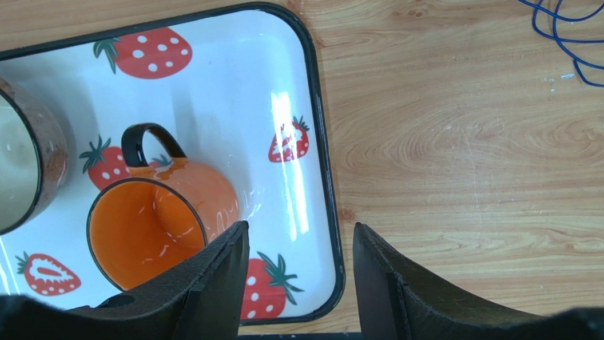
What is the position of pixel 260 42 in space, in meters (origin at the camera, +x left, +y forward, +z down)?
(0.032, 0.294, -0.100)

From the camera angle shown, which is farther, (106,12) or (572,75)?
(106,12)

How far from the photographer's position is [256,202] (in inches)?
12.74

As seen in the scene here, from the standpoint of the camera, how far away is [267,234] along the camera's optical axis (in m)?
0.328

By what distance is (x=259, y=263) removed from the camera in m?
0.334

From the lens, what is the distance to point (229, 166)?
12.61 inches

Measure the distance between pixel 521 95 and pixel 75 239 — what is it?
414 millimetres

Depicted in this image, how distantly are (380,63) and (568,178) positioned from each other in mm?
175

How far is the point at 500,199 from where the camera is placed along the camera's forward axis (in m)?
0.301

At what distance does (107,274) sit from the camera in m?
0.257

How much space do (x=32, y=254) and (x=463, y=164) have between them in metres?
0.414

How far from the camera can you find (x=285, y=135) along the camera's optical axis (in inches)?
12.14

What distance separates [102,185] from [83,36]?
0.128 meters

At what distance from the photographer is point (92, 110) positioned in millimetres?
326

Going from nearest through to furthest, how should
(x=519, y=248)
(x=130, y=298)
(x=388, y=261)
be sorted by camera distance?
(x=130, y=298) → (x=388, y=261) → (x=519, y=248)

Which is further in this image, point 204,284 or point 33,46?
point 33,46

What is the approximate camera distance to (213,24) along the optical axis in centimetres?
29.3

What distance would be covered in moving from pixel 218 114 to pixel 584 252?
325 millimetres

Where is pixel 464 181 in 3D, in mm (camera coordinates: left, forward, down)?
(-133, 302, 10)

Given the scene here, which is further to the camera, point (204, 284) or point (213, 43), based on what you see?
point (213, 43)

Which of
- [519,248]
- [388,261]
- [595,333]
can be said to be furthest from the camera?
[519,248]

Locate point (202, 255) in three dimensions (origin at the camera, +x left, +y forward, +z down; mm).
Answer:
(28, 105, 24)

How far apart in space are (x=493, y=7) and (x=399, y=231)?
0.610 feet
